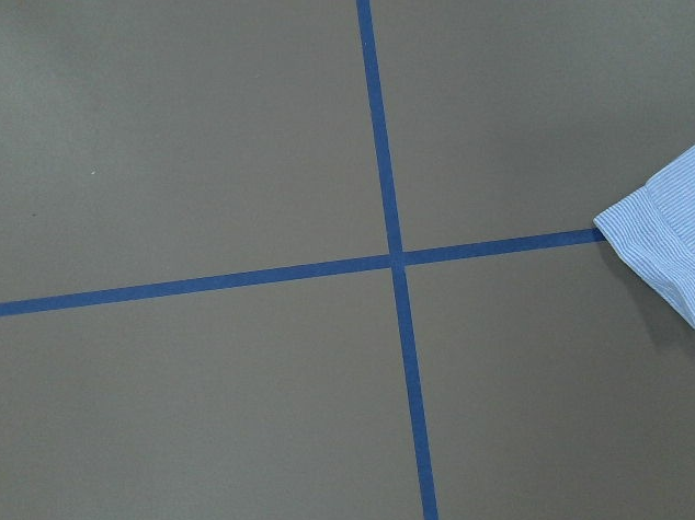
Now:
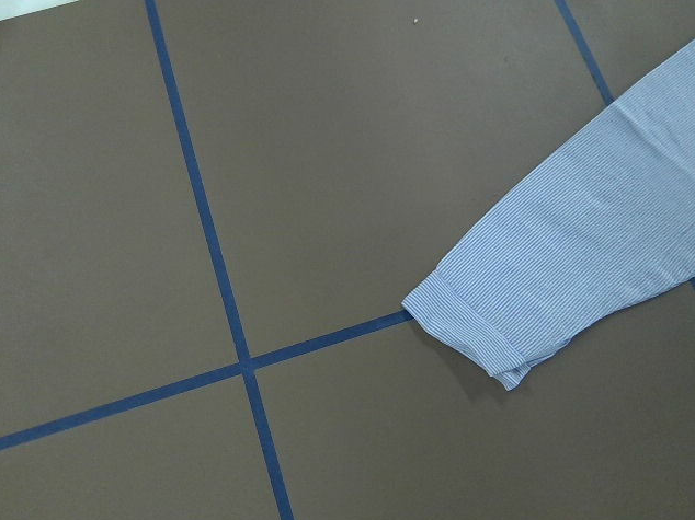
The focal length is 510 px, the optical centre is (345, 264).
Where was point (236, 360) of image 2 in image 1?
[386, 252]
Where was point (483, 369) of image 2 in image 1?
[683, 317]
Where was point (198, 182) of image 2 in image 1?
[370, 33]
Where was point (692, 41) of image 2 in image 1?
out of view
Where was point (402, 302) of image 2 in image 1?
[595, 219]
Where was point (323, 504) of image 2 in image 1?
[462, 426]
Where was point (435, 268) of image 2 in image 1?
[644, 184]
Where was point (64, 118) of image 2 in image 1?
out of view
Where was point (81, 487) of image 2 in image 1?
[203, 355]
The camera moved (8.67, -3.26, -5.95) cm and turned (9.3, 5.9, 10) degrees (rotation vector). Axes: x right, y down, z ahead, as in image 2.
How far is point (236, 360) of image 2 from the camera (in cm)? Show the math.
In image 1: (386, 252)
Lens distortion: small
Without the rotation = (386, 252) rotated by (-9.3, -5.9, -10) degrees = (338, 332)
Shift in x = 338 - 236 = 102 px
Pixels from centre = 338 - 345 = -7 px
Depth = (focal length * move right - pixels from centre * move ahead) / shift = (510 * 8.67 - (-7) * (-5.95)) / 102 = (4421.7 - 41.65) / 102 = 4380.05 / 102 = 42.9 cm
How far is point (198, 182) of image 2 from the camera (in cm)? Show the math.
In image 1: (370, 33)
Lens distortion: small
Without the rotation = (370, 33) rotated by (-9.3, -5.9, -10) degrees = (286, 129)
Shift in x = 286 - 198 = 88 px
Pixels from centre = 286 - 345 = -59 px
Depth = (focal length * move right - pixels from centre * move ahead) / shift = (510 * 8.67 - (-59) * (-5.95)) / 88 = (4421.7 - 351.05) / 88 = 4070.65 / 88 = 46.3 cm
